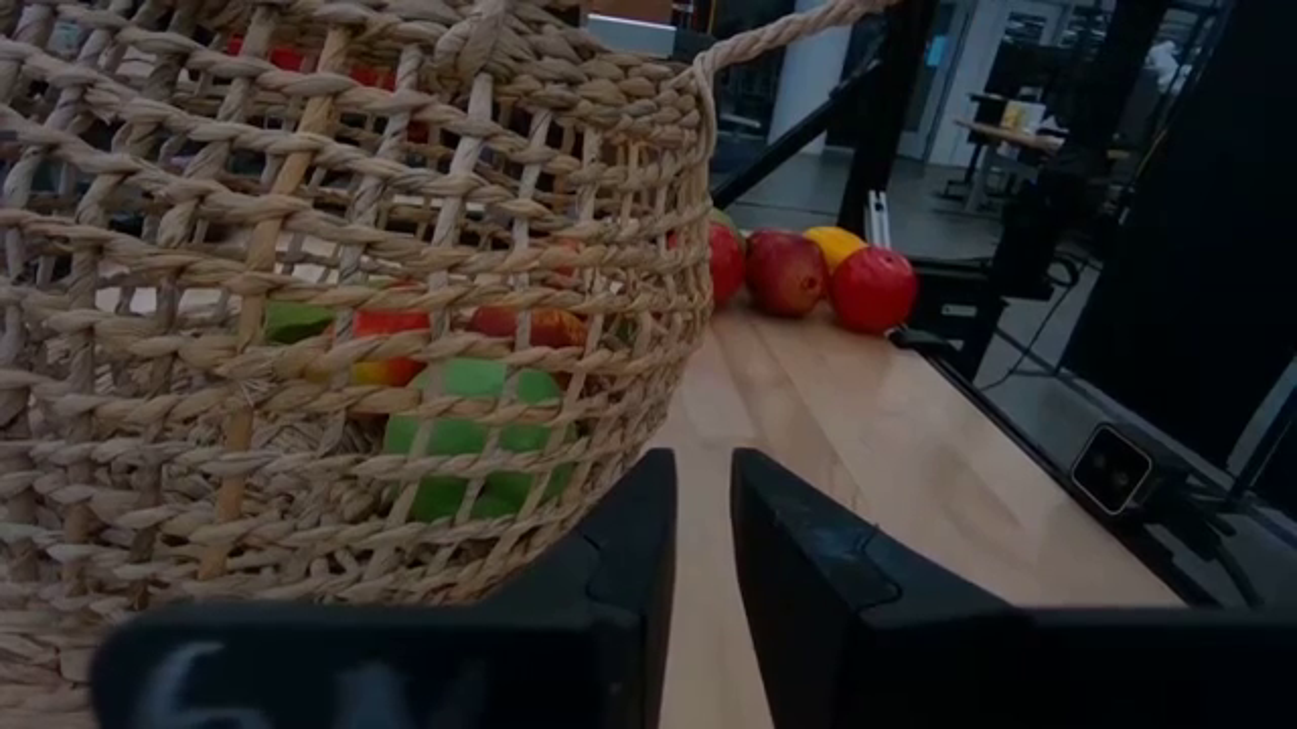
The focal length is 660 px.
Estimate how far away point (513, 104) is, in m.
0.12
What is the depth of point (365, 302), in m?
0.11
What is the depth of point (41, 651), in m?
0.12
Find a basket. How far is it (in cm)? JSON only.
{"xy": [357, 284], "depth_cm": 10.8}
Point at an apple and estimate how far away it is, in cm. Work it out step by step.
Position in the image: (785, 260)
Opposite edges: (787, 231), (787, 316)
Size in the image = 316 − 231 = 85 px
Real size ≈ 8.6 cm
Depth = focal length × real size / size in the image = 660 × 8.6 / 85 = 66.8 cm
